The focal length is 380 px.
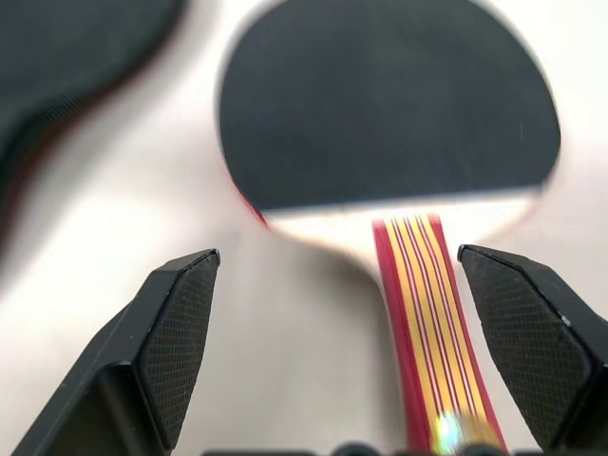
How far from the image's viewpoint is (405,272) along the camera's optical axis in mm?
118

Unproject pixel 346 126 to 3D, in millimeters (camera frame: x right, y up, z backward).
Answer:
(19, 41, -152)

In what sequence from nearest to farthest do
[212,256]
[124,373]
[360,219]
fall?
[124,373] → [212,256] → [360,219]

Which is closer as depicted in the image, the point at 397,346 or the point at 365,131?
the point at 397,346

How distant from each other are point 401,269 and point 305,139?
6.5cm

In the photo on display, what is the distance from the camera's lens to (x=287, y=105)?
15.4 cm

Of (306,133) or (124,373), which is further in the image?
(306,133)

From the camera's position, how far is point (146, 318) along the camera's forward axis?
66 mm

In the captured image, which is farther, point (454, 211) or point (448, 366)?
point (454, 211)

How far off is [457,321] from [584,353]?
49 mm

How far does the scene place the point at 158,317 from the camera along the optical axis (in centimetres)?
6.6

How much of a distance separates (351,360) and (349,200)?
6.0 centimetres

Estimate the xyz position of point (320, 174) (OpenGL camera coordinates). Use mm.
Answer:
(8, 21, -146)

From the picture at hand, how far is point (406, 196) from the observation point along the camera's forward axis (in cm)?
14.6

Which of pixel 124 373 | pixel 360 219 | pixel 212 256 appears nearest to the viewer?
pixel 124 373

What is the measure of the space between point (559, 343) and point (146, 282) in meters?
0.079

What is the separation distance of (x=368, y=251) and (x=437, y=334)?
0.041 meters

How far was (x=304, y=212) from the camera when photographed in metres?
0.142

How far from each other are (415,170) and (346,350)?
0.075 m

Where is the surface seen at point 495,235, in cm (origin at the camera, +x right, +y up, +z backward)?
(7.7, -0.3, -14.7)

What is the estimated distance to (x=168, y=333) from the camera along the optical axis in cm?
6.9

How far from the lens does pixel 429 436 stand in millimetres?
93

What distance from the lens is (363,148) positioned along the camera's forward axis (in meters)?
0.150
